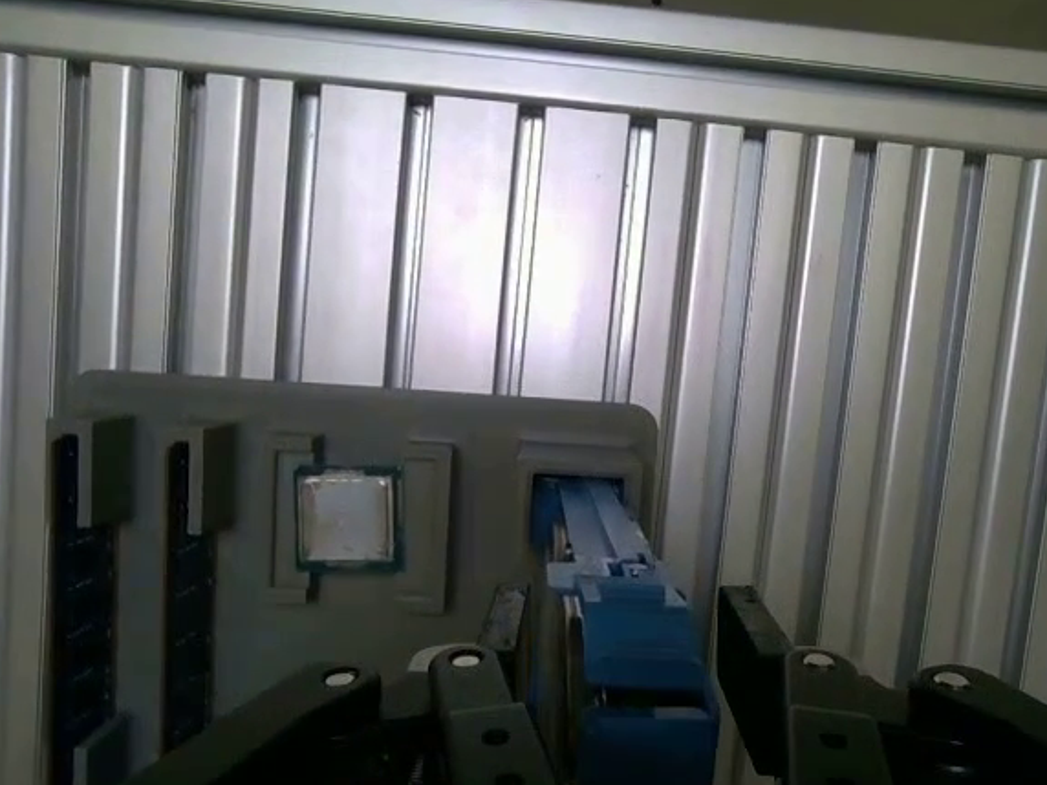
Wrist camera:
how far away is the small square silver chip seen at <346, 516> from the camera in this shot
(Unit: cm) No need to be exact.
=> Looks like 24cm.
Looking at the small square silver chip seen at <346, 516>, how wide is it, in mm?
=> Around 35mm across.
